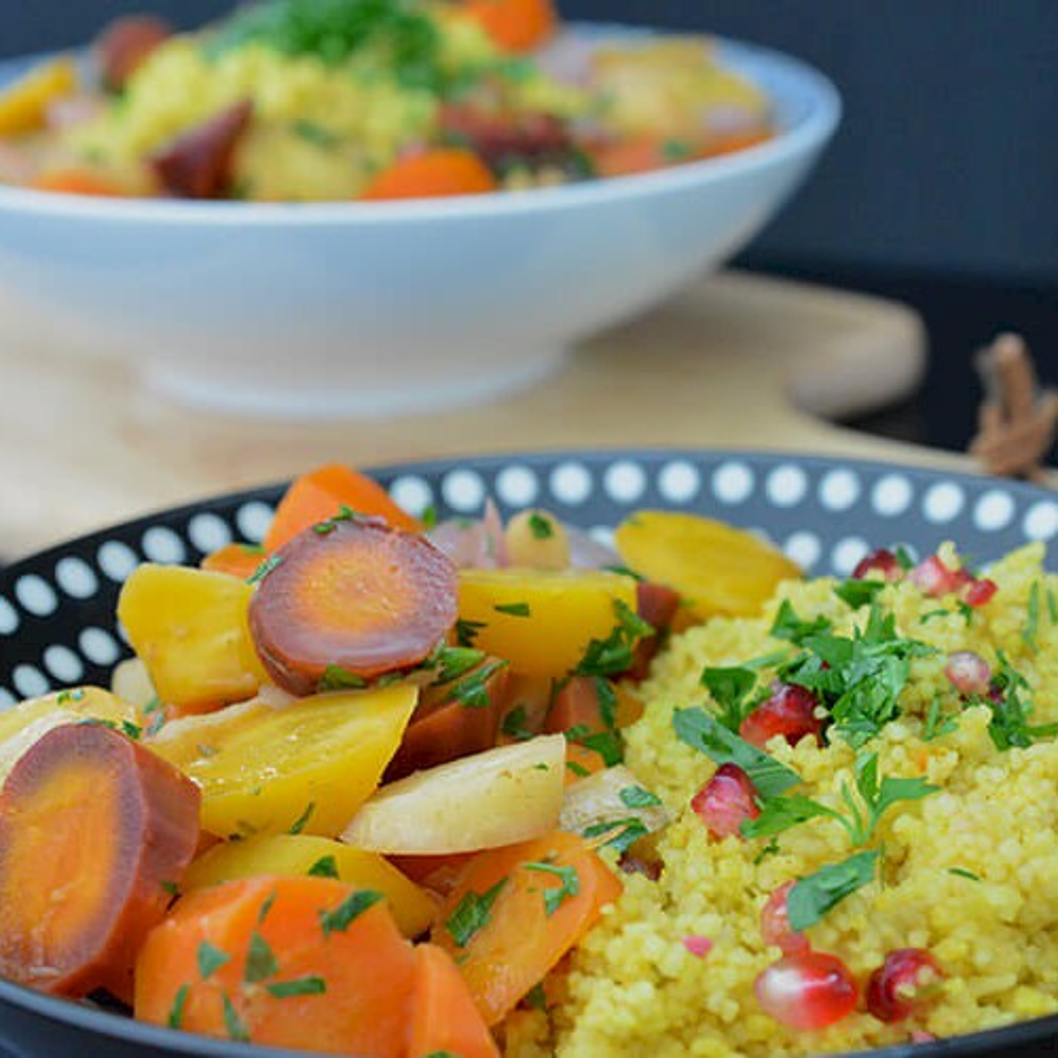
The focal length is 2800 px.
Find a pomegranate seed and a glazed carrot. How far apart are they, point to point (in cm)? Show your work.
Pomegranate seed: pixel (807, 991), depth: about 30.1 cm
Glazed carrot: pixel (352, 604), depth: about 34.3 cm
Difference across the image: about 6.6 cm
Depth difference = 34.3 - 30.1 = 4.2 cm
Straight-line distance = sqrt(difference across the image^2 + depth difference^2) = sqrt(6.6^2 + 4.2^2) = 7.8 cm
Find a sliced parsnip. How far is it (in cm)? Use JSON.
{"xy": [466, 803], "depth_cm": 32.8}
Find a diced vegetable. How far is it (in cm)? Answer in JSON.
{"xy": [288, 758], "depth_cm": 33.1}
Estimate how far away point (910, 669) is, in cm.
34.0
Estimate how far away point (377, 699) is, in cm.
33.8
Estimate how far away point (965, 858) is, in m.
0.314
